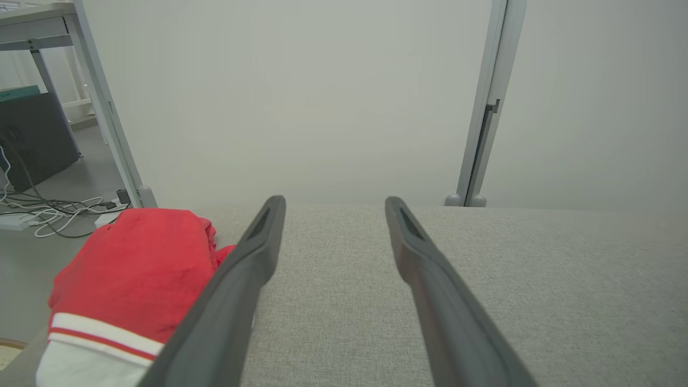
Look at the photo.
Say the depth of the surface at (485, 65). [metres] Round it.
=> 0.59 metres
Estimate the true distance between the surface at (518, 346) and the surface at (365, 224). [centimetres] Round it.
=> 24 centimetres
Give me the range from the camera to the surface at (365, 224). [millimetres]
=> 413 millimetres
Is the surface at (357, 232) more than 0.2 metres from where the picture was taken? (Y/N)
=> Y
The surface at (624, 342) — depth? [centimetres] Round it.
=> 23 centimetres
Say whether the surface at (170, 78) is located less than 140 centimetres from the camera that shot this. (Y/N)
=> Y
